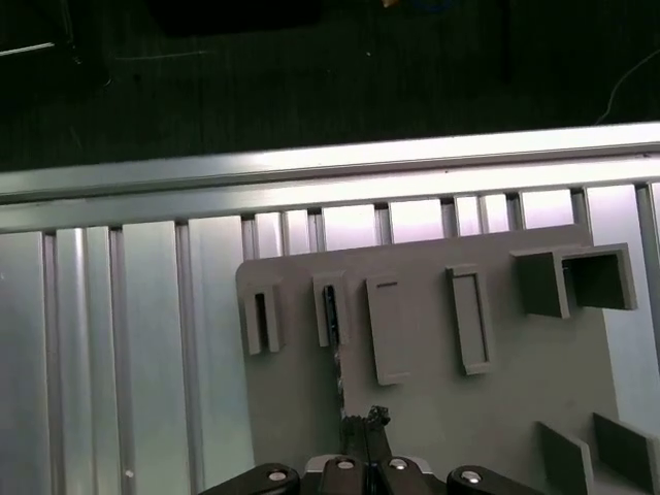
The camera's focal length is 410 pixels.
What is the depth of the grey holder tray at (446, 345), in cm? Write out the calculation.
True size: about 20.7 cm
Edge pixels: (249, 395), (608, 359)
Size in pixels = sqrt((608 - 249)^2 + (395 - 359)^2) = 361 px
Depth = focal length * true size / size in pixels = 410 * 20.7 / 361 = 23.5 cm
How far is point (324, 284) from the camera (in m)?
0.213
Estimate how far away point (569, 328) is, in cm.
23.3
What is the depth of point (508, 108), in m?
1.067
